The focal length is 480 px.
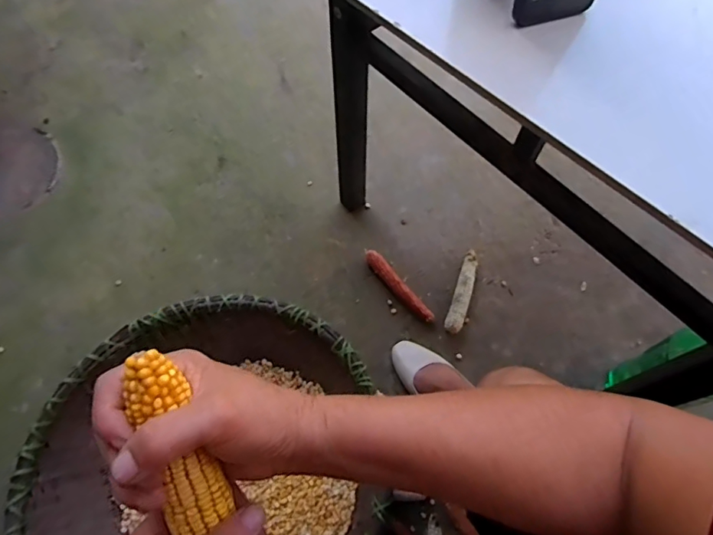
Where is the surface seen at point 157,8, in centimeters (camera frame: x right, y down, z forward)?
(-52.4, -68.7, 131.3)

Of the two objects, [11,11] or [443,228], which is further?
[11,11]

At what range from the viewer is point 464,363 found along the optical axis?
2.819 ft

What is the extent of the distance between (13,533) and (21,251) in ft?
1.740

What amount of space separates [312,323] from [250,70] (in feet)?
2.387

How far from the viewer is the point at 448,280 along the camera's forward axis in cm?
93.5

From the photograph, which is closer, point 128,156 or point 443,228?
point 443,228

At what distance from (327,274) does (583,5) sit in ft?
2.116

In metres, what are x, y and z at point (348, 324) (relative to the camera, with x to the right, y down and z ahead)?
(-0.012, 0.107, 0.893)

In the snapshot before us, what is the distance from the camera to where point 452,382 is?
30.72 inches

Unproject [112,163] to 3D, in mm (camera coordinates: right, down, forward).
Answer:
(-524, -224, 1076)

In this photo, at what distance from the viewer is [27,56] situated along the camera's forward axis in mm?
1183

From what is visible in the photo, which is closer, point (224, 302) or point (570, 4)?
point (570, 4)

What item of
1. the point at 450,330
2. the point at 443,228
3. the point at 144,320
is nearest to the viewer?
the point at 144,320

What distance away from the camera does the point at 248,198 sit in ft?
3.373

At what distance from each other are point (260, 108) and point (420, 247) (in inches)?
20.08

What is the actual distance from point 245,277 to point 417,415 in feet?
2.225

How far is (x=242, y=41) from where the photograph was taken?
1231 mm

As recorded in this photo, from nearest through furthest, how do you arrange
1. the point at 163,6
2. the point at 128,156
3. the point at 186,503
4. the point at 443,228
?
1. the point at 186,503
2. the point at 443,228
3. the point at 128,156
4. the point at 163,6

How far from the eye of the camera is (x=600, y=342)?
0.871 meters

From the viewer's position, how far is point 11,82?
3.737 feet

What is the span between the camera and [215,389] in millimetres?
262

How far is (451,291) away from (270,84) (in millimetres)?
662
